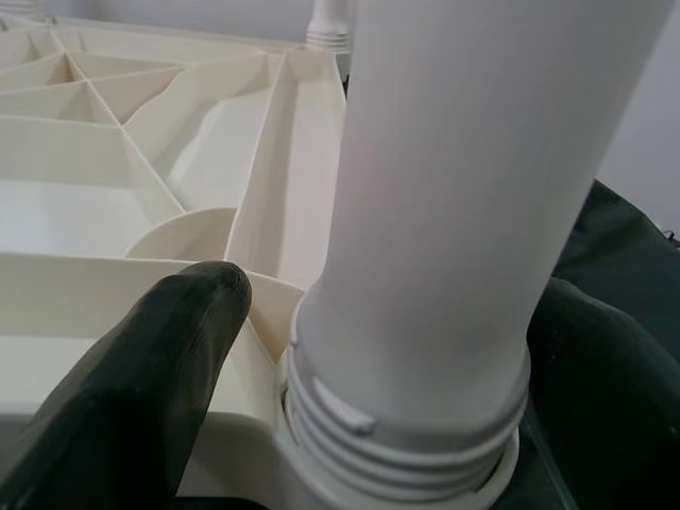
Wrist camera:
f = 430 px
Input: How far back from the lens is the point at (50, 92) (millimeters)? A rough figure will do. Answer in JSON.
Output: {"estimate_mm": 241}
Input: in the picture how much farther away the point at (319, 24) is than the point at (4, 111)
I need it in millimeters. A rough figure will do. Answer in JSON.
Output: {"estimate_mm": 227}
Input: What's the z-distance of the point at (367, 417) from the camera (millimeters)? A rough figure will do. Answer in JSON.
Output: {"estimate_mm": 65}
Input: Estimate how far from the lens the point at (390, 354) is. I need it in millimeters. A rough figure will do. Answer in JSON.
Output: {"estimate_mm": 61}
Input: From this vantage point, how far off is the point at (203, 313) (millimeters)? A rough figure will do. Answer in JSON.
Output: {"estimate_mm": 71}
